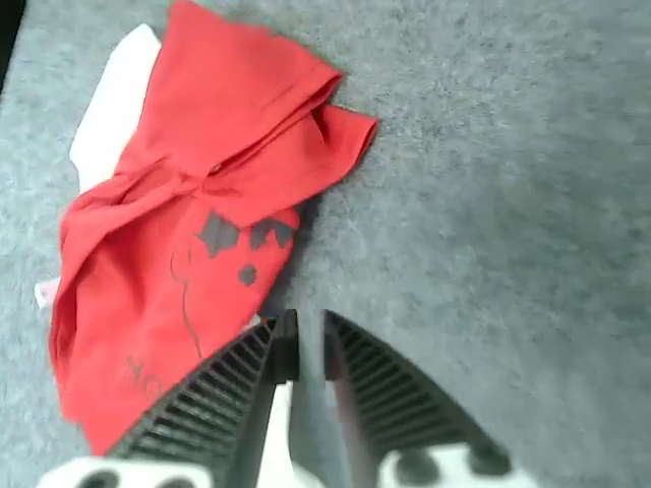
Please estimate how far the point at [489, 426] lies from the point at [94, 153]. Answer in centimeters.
26.5 centimeters

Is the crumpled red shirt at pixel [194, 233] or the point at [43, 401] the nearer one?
the crumpled red shirt at pixel [194, 233]

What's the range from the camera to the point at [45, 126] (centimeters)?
32.5 centimeters

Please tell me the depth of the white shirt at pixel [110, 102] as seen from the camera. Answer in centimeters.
27.4 centimeters

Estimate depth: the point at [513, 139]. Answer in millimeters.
246 millimeters

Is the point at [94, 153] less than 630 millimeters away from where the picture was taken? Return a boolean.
true

